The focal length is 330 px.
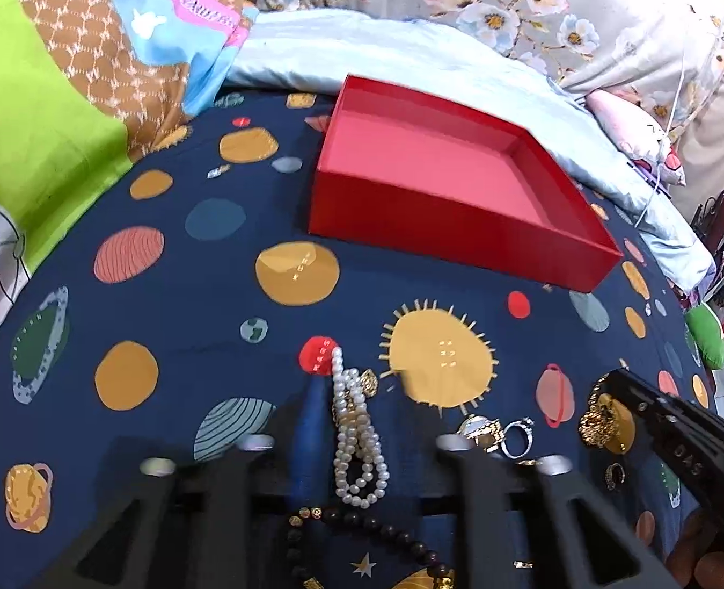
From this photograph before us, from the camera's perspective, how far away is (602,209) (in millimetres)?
398

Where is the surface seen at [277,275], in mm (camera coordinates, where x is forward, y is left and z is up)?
(180, 47, 11)

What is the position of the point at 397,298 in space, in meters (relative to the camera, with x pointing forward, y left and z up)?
(0.190, -0.021, -0.002)

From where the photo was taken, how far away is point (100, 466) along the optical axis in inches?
3.71

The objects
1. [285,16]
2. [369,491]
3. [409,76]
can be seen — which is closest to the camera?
[369,491]

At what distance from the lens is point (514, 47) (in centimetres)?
84.0

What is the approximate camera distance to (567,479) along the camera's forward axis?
6.1 centimetres

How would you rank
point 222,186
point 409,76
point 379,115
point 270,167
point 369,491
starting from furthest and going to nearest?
point 409,76, point 379,115, point 270,167, point 222,186, point 369,491

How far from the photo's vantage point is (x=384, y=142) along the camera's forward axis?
0.313 m

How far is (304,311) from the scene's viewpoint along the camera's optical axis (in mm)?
170

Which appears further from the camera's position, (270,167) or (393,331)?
(270,167)

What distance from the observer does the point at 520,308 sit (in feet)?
0.687

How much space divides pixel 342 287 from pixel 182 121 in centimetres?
27.2

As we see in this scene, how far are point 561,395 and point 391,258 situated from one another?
0.142m

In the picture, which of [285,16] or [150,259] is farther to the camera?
[285,16]

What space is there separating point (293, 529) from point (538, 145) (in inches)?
16.78

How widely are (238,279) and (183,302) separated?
1.32 inches

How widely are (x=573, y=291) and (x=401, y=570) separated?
243mm

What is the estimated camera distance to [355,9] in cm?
80.7

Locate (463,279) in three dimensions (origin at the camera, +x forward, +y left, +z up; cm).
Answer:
(21.3, -6.8, 1.0)

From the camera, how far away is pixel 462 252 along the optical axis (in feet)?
0.694

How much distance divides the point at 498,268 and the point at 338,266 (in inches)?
4.53

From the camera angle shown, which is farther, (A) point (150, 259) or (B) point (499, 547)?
(A) point (150, 259)
